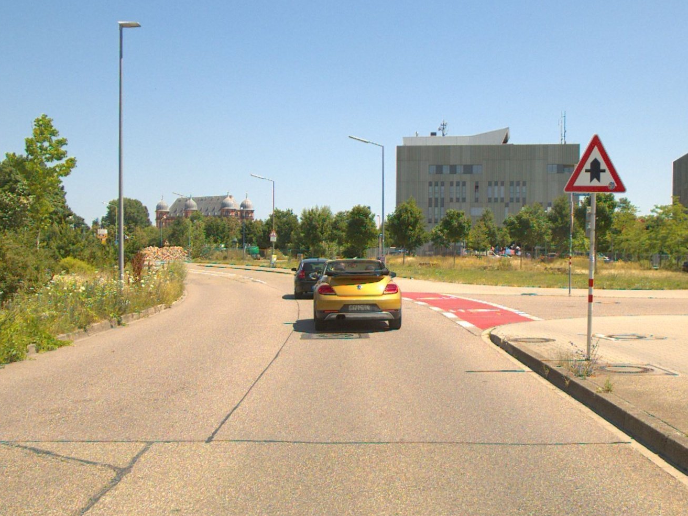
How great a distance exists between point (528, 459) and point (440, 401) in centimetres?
230

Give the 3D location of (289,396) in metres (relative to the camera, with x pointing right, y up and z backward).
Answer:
(-0.58, -1.42, -9.07)

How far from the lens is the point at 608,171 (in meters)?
11.0

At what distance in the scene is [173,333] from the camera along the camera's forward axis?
16.9 metres

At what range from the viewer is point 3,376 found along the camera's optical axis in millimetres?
11229

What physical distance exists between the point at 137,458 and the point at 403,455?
6.56ft

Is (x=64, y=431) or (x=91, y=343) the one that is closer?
(x=64, y=431)

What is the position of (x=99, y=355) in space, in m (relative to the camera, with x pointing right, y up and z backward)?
(-3.84, -1.46, -13.43)

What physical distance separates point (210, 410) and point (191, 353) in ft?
16.9

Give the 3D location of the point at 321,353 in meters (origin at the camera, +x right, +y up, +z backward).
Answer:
(-0.34, -1.40, -13.02)

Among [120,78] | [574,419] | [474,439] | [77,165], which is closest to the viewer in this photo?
[474,439]

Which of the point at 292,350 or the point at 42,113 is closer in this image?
the point at 292,350

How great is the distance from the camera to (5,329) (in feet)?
41.8

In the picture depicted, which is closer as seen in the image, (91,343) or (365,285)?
(91,343)

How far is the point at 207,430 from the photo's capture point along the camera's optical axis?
7279 mm

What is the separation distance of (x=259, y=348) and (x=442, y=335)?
3.59 metres

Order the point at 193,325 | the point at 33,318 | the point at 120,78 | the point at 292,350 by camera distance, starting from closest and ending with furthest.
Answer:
the point at 292,350
the point at 33,318
the point at 193,325
the point at 120,78

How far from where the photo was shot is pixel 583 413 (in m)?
8.09

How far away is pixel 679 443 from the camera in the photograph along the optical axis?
642cm

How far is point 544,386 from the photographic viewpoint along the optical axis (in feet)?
31.6

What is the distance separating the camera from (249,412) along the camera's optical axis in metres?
8.17

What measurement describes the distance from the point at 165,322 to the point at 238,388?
35.2ft

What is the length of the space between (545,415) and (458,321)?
35.1 feet
